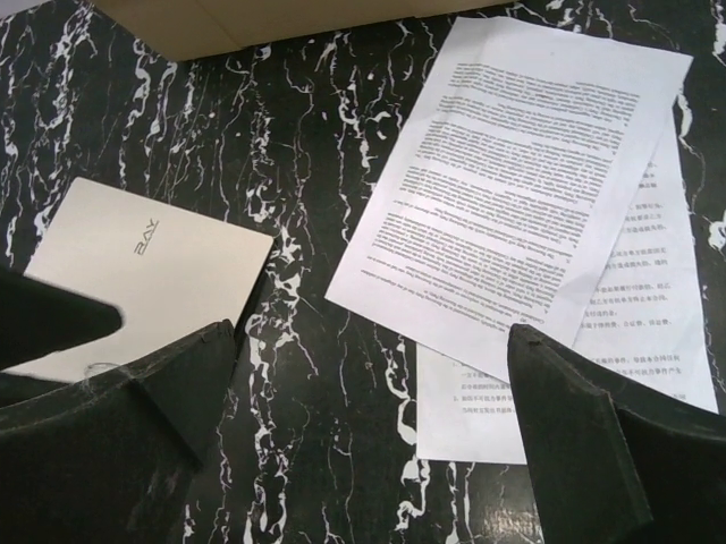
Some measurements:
The spot at 373,149 lies at roughly 18.3 inches from the camera.
The depth of the spot at 640,49 is 15.3 inches.
The spot at 457,482 lies at roughly 14.4 inches from the camera.
